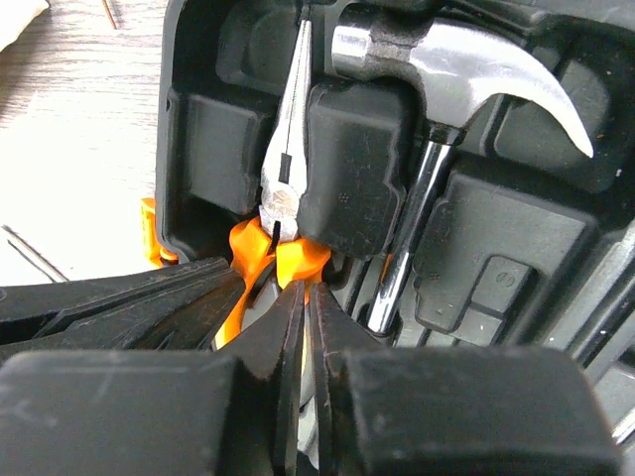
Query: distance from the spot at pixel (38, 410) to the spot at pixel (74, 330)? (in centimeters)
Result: Around 8 cm.
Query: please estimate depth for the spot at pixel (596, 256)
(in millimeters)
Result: Around 99 mm.
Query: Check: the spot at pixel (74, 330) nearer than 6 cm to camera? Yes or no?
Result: No.
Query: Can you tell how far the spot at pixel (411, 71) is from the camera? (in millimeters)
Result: Around 105 mm.
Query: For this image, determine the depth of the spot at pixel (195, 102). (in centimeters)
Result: Around 13 cm.
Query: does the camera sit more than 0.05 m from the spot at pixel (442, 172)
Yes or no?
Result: Yes.
